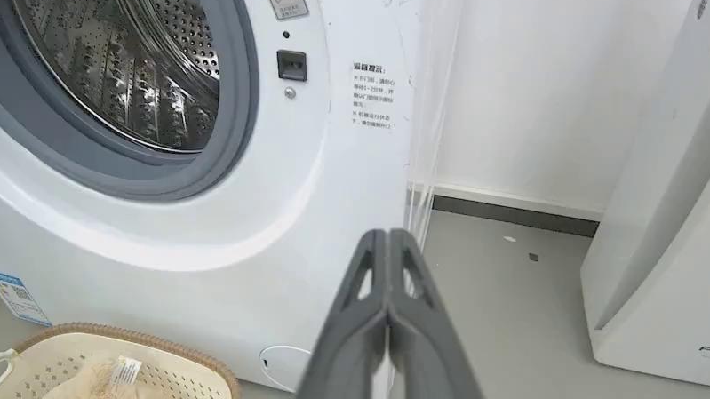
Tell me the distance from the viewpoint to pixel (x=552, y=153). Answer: From where the picture was taken, pixel (x=552, y=153) is about 835 millimetres away.
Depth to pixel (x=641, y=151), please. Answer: By my estimate, pixel (x=641, y=151) is 589 millimetres from the camera.
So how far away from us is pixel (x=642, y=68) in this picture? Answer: Pixel (x=642, y=68) is at a depth of 700 millimetres.
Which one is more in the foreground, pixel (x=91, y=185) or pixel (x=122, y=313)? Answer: Of the two, pixel (x=91, y=185) and pixel (x=122, y=313), the one nearest the camera is pixel (x=91, y=185).
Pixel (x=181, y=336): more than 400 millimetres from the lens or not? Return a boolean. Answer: True
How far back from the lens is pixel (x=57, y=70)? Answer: Pixel (x=57, y=70) appears at a camera distance of 543 millimetres.
